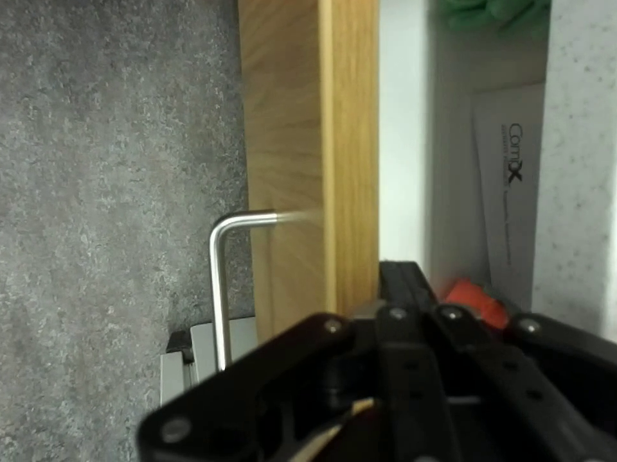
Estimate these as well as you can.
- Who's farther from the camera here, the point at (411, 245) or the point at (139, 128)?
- The point at (139, 128).
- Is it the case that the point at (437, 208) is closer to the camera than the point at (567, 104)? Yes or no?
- No.
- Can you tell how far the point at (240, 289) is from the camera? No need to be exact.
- Around 102 cm.
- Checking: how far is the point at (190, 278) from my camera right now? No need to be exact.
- Around 99 cm.
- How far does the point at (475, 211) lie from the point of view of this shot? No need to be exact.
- Around 31 cm.
